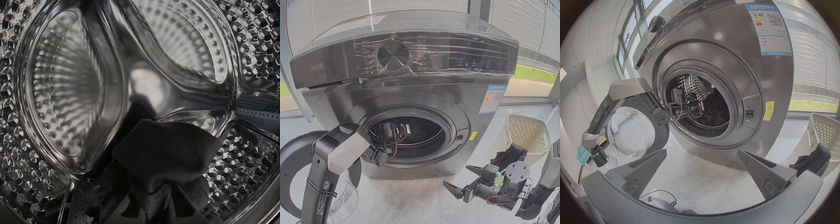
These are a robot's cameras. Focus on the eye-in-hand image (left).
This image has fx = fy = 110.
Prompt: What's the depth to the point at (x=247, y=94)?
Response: about 19.8 centimeters

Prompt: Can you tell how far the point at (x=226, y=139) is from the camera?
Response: about 24.2 centimeters

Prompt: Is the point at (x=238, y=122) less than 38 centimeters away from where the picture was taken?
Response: yes

